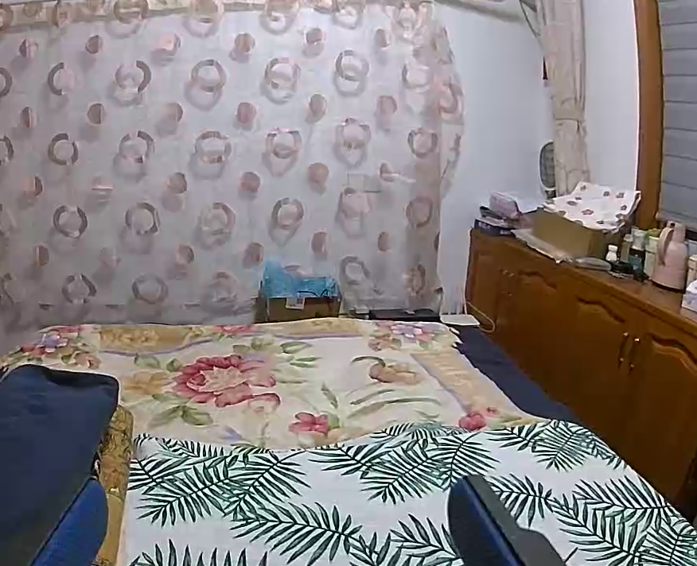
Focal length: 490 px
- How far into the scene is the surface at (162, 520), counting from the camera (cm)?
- ~33.9 centimetres.
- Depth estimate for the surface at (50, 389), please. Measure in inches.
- ~13.0 inches.
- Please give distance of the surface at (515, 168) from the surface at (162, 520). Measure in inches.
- ~95.2 inches.
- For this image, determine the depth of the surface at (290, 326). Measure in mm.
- ~1565 millimetres.
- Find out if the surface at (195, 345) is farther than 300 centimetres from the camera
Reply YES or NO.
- NO.
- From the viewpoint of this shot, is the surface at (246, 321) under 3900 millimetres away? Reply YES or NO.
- YES.
